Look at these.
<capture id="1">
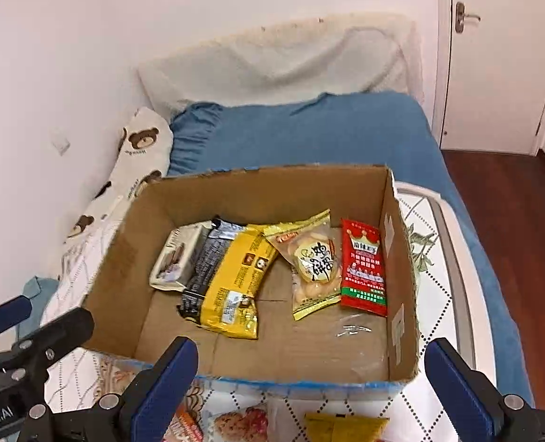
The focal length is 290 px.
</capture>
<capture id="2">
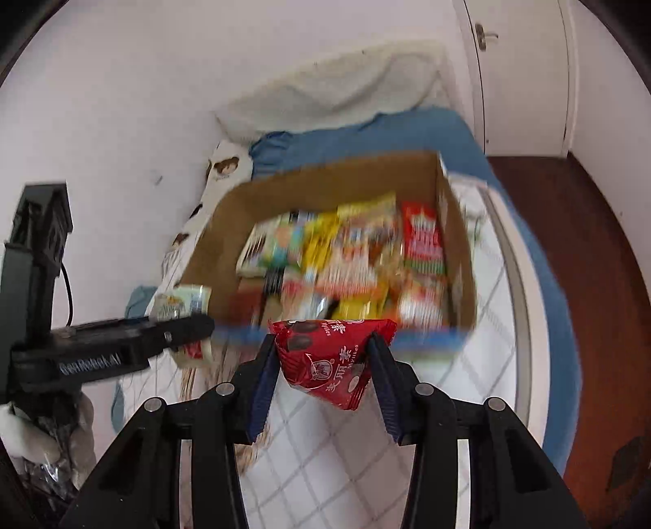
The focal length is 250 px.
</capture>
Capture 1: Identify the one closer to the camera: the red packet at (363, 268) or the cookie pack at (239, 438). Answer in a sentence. The cookie pack is nearer.
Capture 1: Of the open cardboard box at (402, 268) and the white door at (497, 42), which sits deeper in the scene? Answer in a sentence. My answer is the white door.
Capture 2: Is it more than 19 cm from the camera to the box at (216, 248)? yes
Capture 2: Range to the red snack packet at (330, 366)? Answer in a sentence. The camera is 10.8 cm from the red snack packet at (330, 366).
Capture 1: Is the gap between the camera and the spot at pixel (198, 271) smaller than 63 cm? yes
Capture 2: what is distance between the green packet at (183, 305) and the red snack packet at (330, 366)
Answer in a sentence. It's about 12.3 cm.
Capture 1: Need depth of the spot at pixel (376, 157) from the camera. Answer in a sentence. The camera is 104.1 cm from the spot at pixel (376, 157).
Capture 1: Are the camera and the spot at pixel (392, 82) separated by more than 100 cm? yes
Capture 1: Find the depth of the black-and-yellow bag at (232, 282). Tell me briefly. Close to 34.3 cm.
